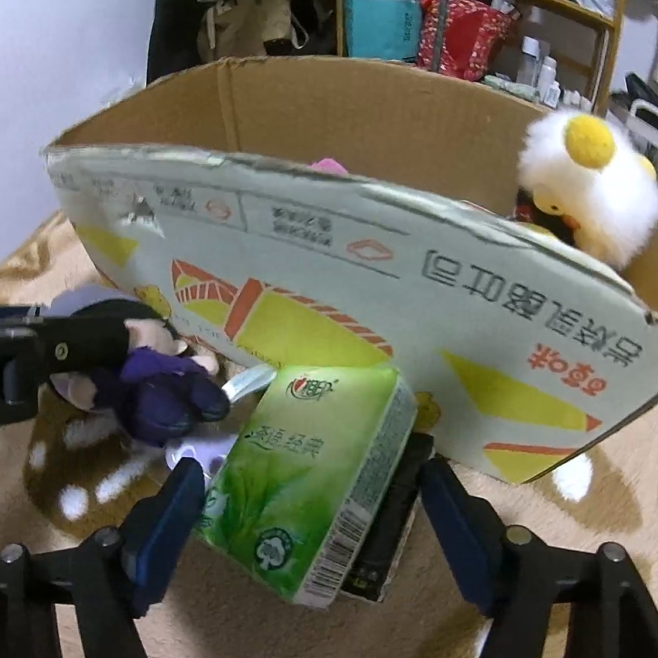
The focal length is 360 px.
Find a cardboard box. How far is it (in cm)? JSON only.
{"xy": [526, 351], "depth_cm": 7.7}
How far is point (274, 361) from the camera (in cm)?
15.0
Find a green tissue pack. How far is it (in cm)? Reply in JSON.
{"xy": [296, 493], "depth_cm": 9.9}
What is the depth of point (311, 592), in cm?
8.7
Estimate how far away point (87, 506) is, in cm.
14.2
